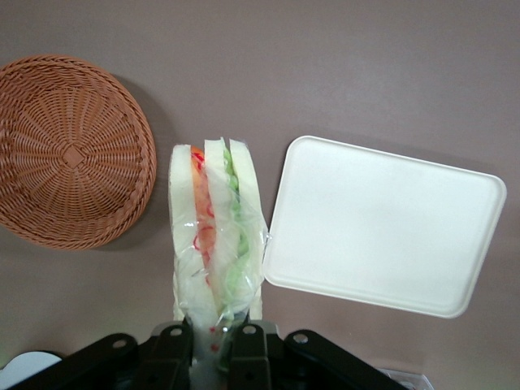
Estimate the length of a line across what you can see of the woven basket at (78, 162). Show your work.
Physical size ≈ 28.6 cm
Edges: (77, 58), (77, 249)
Size in pixels = 249 − 58 = 191 px
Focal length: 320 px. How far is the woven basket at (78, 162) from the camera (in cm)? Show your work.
Depth = focal length × physical size / size in pixels = 320 × 28.6 / 191 = 47.9 cm
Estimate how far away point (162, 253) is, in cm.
55.8
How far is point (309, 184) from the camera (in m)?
0.529
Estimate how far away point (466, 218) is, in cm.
54.0
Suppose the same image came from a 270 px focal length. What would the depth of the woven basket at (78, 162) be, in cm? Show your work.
Depth = focal length × physical size / size in pixels = 270 × 28.6 / 191 = 40.4 cm
